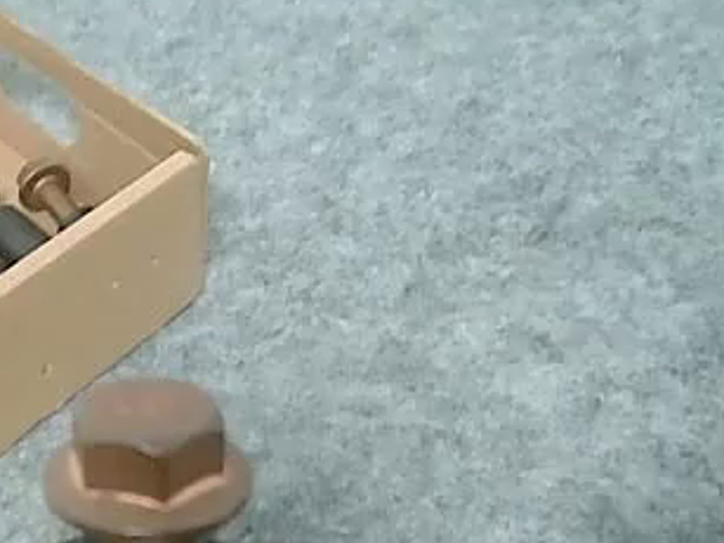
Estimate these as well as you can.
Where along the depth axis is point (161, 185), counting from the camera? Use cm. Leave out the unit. 27.9
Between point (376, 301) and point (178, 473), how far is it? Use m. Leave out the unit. 0.209
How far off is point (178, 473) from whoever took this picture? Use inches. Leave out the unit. 4.3
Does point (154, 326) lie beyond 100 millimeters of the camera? Yes
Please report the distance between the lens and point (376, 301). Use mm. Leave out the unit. 316
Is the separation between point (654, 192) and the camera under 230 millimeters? No
